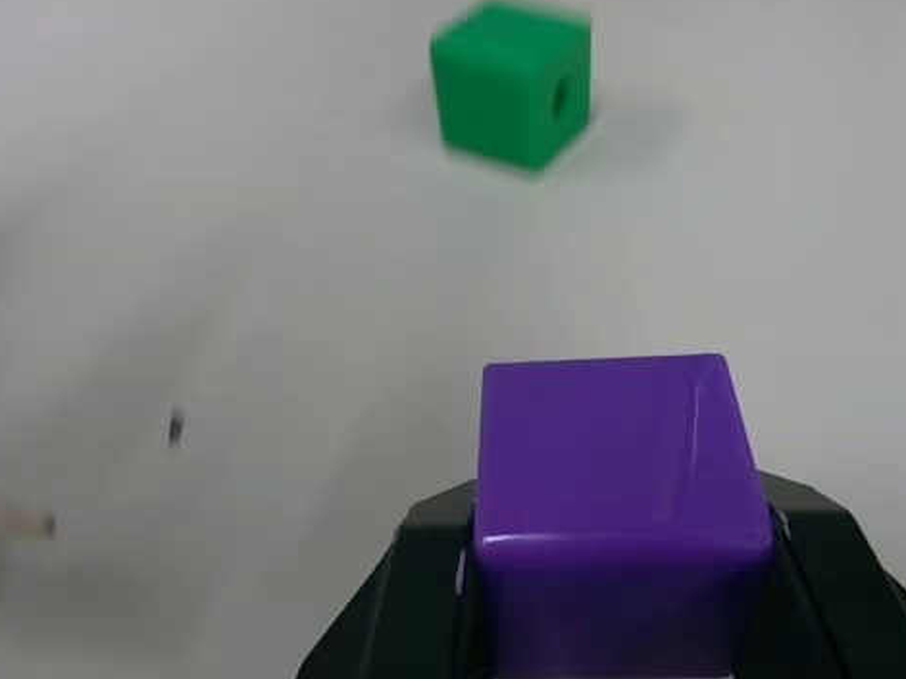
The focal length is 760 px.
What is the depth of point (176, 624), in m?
0.117
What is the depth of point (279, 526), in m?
0.129
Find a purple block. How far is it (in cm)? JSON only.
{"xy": [620, 506], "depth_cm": 7.3}
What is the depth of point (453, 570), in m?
0.068
